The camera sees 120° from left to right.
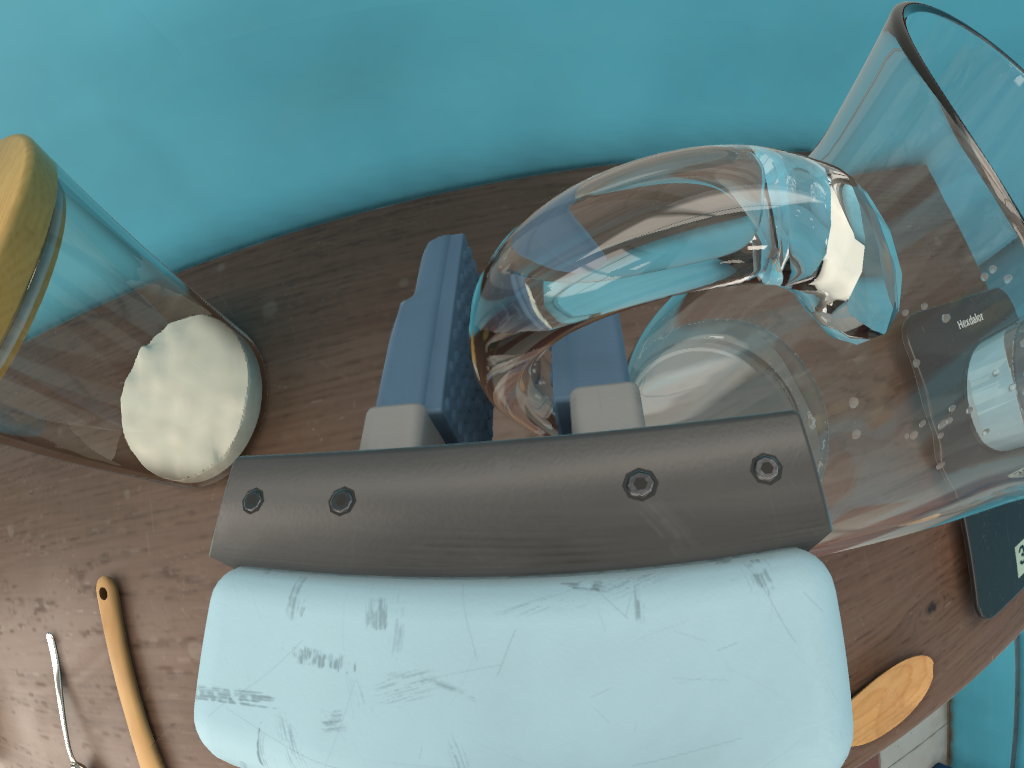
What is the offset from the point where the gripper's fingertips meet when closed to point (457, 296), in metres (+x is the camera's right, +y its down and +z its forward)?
(-0.013, 0.009, -0.025)

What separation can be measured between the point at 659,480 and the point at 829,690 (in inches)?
1.41

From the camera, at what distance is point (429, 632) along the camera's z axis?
0.180ft

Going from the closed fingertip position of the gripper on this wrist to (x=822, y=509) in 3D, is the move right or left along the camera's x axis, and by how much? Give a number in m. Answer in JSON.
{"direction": "right", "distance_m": 0.039}

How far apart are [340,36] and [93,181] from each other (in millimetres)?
156

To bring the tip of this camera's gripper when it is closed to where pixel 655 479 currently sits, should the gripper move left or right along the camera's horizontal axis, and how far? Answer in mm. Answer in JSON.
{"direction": "right", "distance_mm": 17}

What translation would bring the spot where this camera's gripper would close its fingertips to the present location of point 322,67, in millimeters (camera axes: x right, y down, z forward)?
(-87, -116, 50)

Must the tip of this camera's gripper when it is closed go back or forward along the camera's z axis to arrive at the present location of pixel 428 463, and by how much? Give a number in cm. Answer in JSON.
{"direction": "back", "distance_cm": 5.8}

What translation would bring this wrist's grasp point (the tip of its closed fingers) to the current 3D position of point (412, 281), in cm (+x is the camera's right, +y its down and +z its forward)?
(-5.7, -3.0, 13.8)

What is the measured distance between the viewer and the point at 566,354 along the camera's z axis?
87mm

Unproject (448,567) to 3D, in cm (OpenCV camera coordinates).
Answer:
(-0.8, 2.4, 6.0)

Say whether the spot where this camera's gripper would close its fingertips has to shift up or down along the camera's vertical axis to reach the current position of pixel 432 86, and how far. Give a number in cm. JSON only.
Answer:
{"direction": "up", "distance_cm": 11.9}

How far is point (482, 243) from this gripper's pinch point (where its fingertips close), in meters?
0.16

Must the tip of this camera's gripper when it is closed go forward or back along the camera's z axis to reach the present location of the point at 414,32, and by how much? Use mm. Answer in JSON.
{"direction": "forward", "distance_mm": 46}

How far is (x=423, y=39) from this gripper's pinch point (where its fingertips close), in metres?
0.14

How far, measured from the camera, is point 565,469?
6.6 cm

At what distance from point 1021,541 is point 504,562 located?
1.298 ft

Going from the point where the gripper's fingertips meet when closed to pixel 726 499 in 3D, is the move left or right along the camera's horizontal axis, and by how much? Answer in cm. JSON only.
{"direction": "right", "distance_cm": 2.6}

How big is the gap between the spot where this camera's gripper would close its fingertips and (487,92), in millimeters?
153

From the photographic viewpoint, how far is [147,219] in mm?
222
